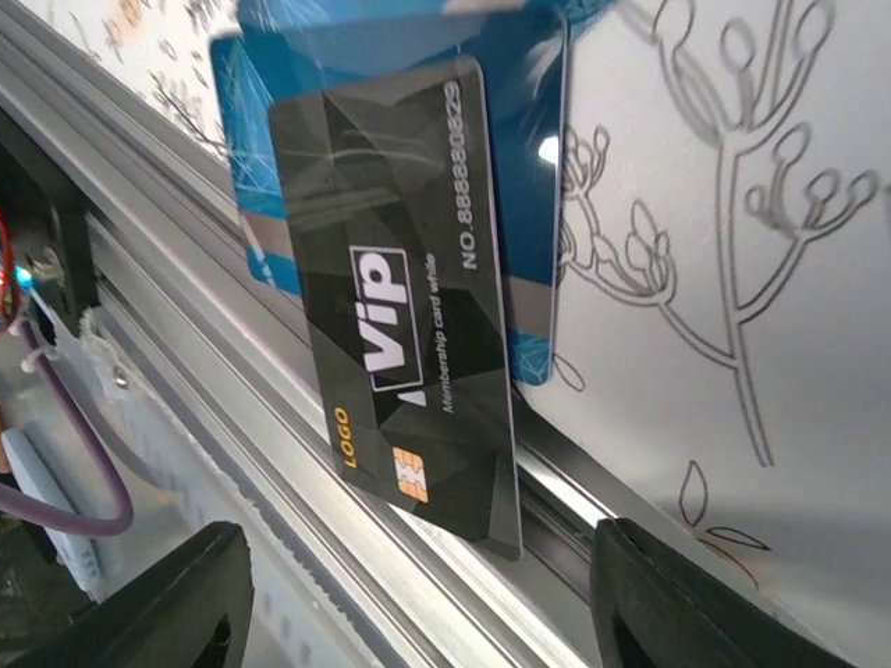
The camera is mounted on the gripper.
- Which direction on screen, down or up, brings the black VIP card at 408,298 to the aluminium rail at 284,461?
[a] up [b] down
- b
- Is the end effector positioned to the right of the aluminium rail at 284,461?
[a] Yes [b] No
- a
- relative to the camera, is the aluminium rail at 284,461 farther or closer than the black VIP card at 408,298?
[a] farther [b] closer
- a
